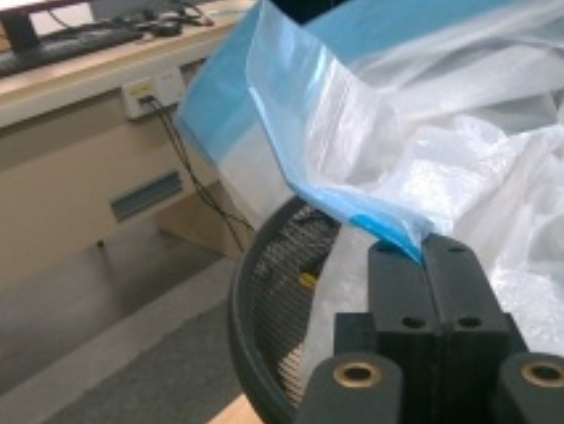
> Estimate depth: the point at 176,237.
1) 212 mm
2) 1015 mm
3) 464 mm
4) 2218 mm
4
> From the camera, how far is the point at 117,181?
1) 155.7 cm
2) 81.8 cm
1
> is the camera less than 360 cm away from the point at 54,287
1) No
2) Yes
2
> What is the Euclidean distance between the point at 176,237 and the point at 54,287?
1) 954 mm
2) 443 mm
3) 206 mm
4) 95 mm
2
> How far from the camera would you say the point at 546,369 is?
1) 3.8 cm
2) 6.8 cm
2
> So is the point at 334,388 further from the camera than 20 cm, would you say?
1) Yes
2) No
2
